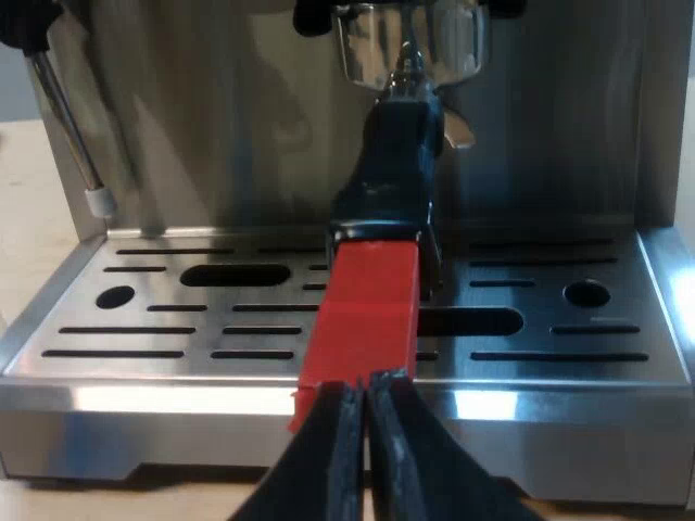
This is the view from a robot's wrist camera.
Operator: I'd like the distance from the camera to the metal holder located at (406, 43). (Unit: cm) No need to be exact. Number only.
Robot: 23
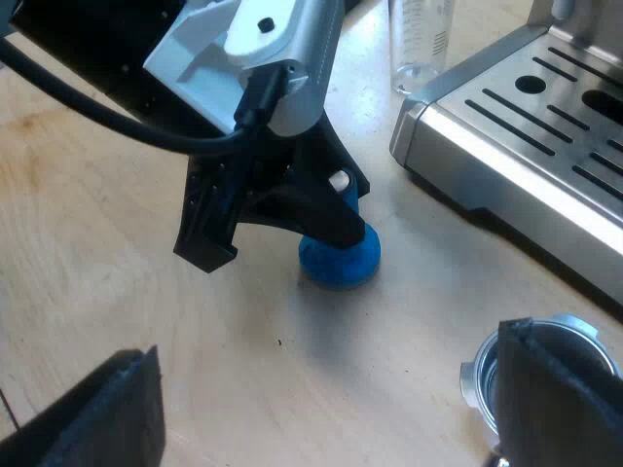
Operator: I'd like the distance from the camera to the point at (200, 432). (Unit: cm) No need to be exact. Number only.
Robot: 31
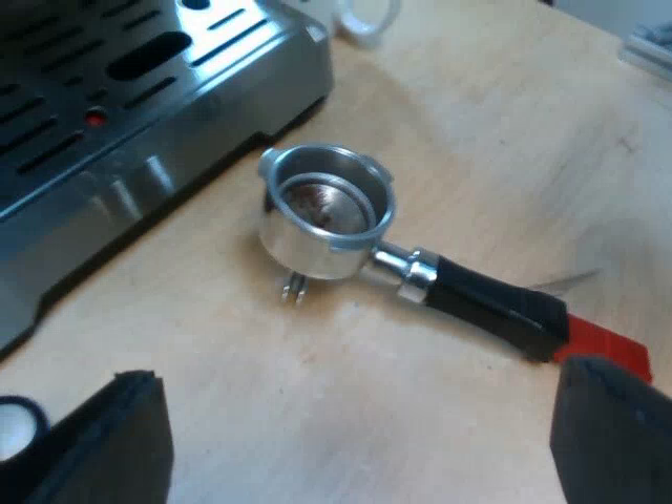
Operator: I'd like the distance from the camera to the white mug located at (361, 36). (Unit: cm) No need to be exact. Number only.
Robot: 46
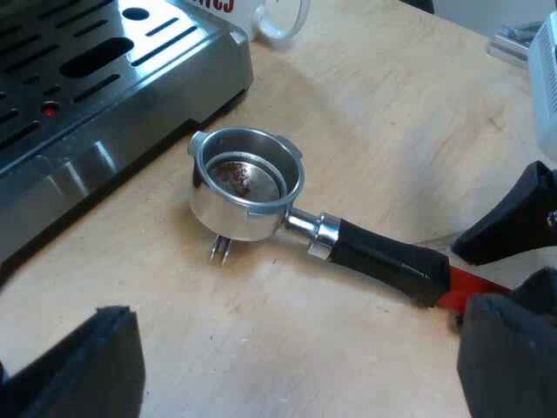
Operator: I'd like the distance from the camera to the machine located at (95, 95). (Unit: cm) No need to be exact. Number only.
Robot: 31
